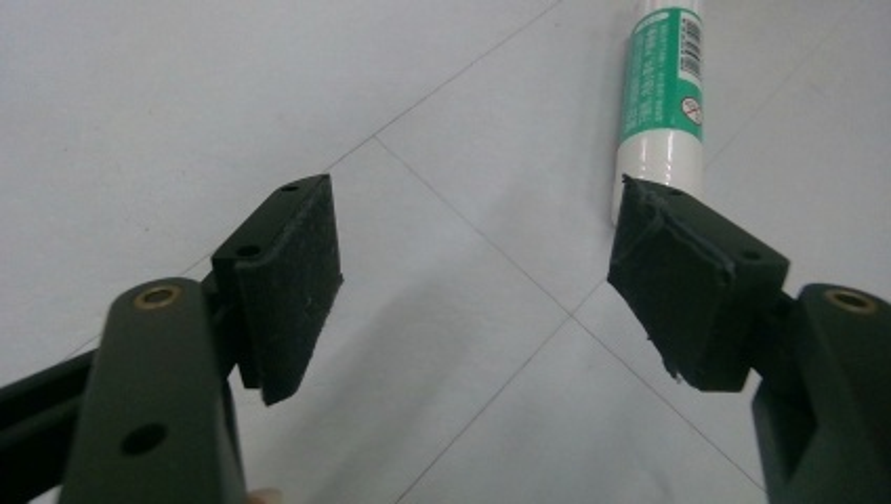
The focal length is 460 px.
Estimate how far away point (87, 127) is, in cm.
16.3
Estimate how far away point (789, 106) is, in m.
0.177
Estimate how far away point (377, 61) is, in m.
0.180
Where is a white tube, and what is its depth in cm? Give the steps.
Location: (660, 137)
Opposite edges: (623, 110), (700, 115)
Size in pixels = √((700 - 623)² + (115 - 110)²) = 77 px
Real size ≈ 2.4 cm
Distance from the camera = focal length · real size / size in pixels = 460 · 2.4 / 77 = 14.3 cm
